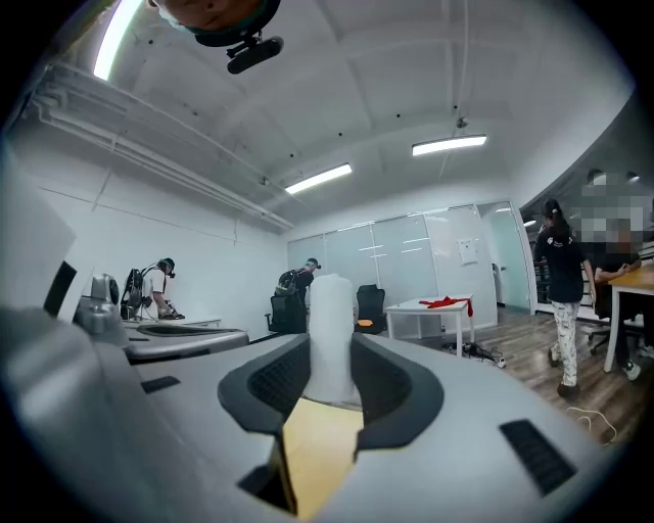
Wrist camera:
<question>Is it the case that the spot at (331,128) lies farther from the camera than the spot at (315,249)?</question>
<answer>No</answer>
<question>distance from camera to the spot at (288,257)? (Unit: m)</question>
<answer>From where the picture was taken, the spot at (288,257) is about 3.79 meters away.</answer>
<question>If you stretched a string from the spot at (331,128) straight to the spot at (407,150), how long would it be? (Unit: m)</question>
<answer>Taking depth into account, the spot at (331,128) and the spot at (407,150) are 1.52 meters apart.</answer>
